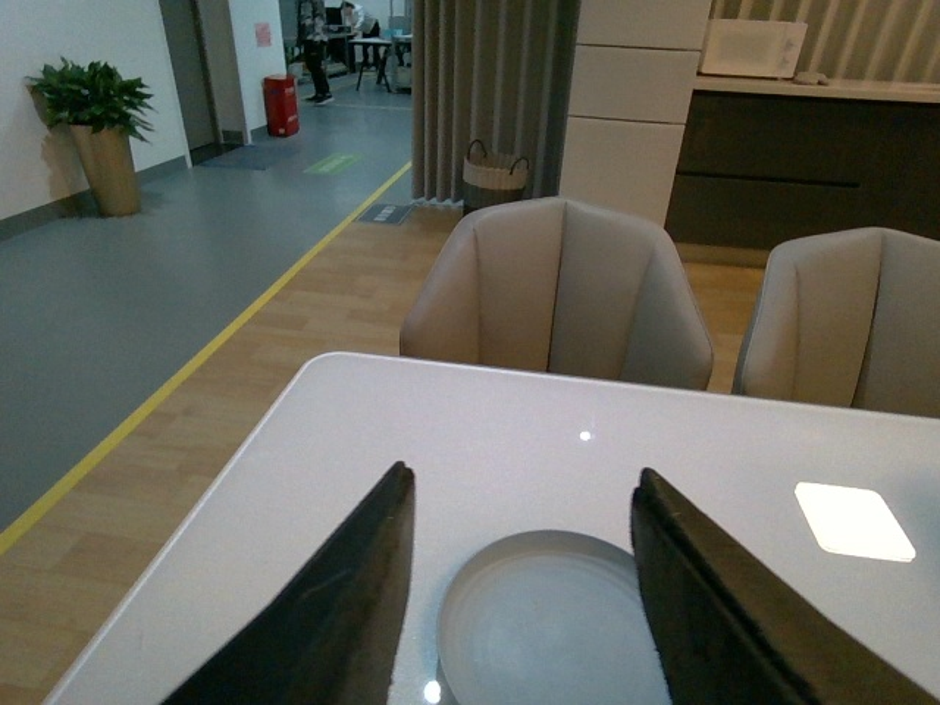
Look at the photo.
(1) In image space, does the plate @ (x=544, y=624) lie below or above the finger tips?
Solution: below
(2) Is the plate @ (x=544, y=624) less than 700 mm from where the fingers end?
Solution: yes
